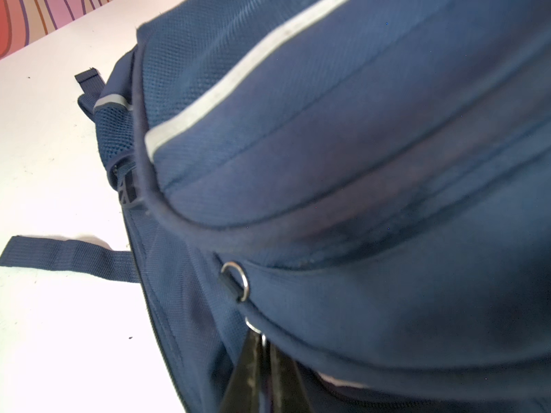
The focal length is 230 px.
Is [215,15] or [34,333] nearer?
[215,15]

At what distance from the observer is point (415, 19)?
2.71 inches

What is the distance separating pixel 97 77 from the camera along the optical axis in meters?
0.276

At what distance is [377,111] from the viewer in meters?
0.070

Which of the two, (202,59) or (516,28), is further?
(202,59)

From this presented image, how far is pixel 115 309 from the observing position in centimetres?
17.7

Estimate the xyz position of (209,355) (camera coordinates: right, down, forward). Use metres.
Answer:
(-0.033, 0.070, 0.115)

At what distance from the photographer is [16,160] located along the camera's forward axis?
230 mm

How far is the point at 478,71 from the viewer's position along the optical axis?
64 millimetres

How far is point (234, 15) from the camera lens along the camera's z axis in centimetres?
8.5

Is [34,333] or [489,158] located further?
[34,333]

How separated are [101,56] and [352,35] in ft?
1.224

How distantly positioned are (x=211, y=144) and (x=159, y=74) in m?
0.040

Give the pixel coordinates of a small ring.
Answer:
[235, 281]

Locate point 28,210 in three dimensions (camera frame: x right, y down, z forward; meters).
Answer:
(-0.233, 0.003, 0.208)

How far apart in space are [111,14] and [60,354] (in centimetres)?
42.6

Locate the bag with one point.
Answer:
[378, 179]

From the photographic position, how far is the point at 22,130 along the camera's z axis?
0.807 feet

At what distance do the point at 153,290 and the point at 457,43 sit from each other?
0.179 meters
